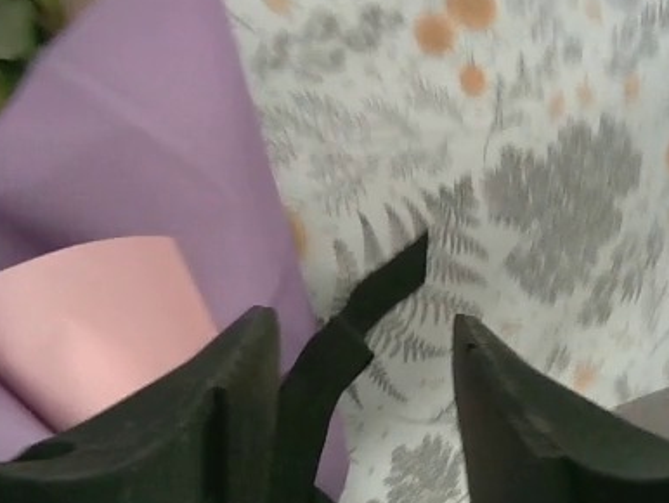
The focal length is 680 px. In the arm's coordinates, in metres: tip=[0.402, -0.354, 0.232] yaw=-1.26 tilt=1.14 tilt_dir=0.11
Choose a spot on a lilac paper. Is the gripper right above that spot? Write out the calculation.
Lilac paper: at (127, 134)
Spot straight below the gripper: (196, 364)
Offset right in the picture ≈ -0.045 m
Offset up in the picture ≈ 0.096 m
Picture right, in the arm's axes = (cos(yaw), sin(yaw)) = (cos(-1.26), sin(-1.26)) = (0.306, -0.952)
Picture up, in the arm's axes = (-sin(yaw), cos(yaw)) = (0.952, 0.306)
Move = offset right · picture right + offset up · picture up = -0.045 · (0.306, -0.952) + 0.096 · (0.952, 0.306) = (0.078, 0.072) m
New position = tip + move = (0.402, -0.354) + (0.078, 0.072) = (0.480, -0.282) m
Distance to move = √(0.078² + 0.072²) = 0.106 m
Lined up (within 0.02 m)? 0.106 ≥ 0.02, so no
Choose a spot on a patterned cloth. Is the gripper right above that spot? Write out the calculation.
Patterned cloth: at (505, 51)
Spot straight below the gripper: (196, 364)
Offset right in the picture ≈ 0.193 m
Offset up in the picture ≈ 0.212 m
Picture right, in the arm's axes = (cos(yaw), sin(yaw)) = (cos(-1.26), sin(-1.26)) = (0.306, -0.952)
Picture up, in the arm's axes = (-sin(yaw), cos(yaw)) = (0.952, 0.306)
Move = offset right · picture right + offset up · picture up = 0.193 · (0.306, -0.952) + 0.212 · (0.952, 0.306) = (0.261, -0.119) m
New position = tip + move = (0.402, -0.354) + (0.261, -0.119) = (0.663, -0.473) m
Distance to move = √(0.261² + (-0.119)²) = 0.287 m
Lined up (within 0.02 m)? 0.287 ≥ 0.02, so no
